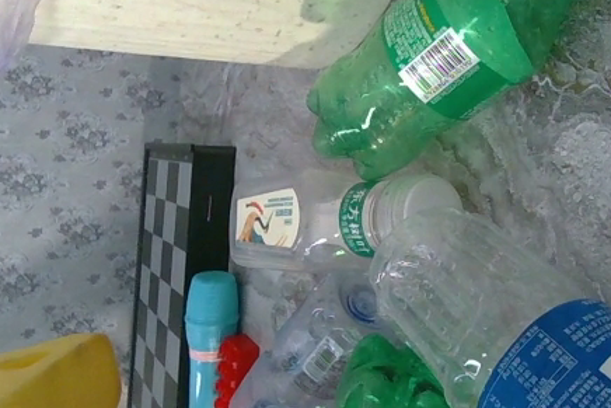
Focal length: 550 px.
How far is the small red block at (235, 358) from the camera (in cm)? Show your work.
Real span ~ 6.0 cm
Edges: (216, 398), (247, 335)
Span in pixels = sqrt((247 - 216)**2 + (398 - 335)**2) = 70 px
Depth = focal length * real span / span in pixels = 550 * 6.0 / 70 = 47.1 cm
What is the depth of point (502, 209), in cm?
25.0
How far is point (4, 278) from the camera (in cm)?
61.2
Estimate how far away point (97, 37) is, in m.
0.28
